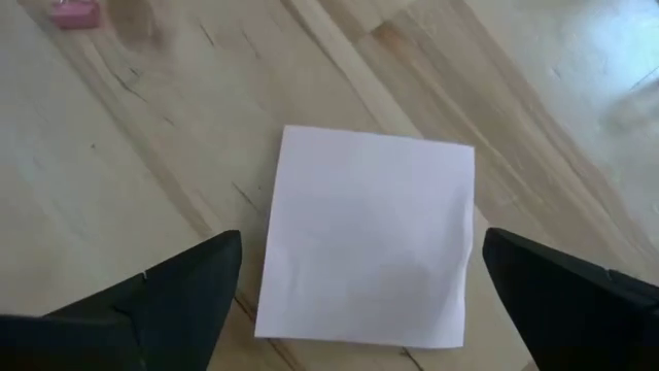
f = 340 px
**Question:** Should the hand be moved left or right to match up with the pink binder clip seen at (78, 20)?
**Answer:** left

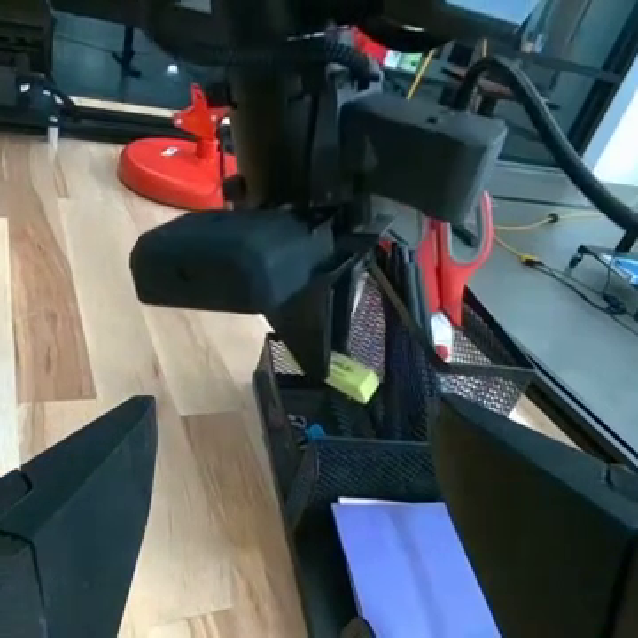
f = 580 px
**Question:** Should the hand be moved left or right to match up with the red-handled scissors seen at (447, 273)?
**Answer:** right

